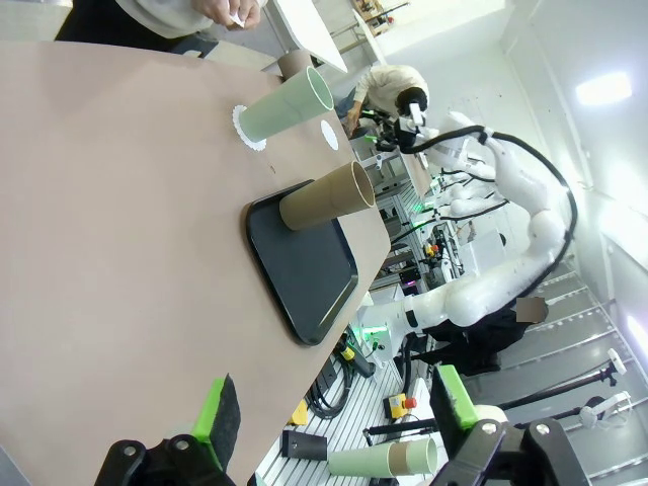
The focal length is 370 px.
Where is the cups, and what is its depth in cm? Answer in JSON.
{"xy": [286, 104], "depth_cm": 59.1}
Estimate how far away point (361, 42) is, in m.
3.669
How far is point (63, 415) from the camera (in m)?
0.235
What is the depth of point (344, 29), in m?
3.603
